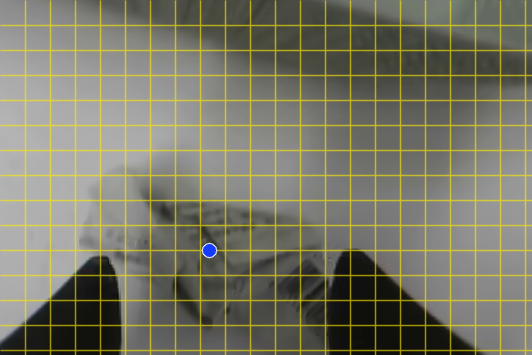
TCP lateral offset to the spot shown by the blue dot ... 0.5 centimeters to the left
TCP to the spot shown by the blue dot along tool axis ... 3.2 centimeters
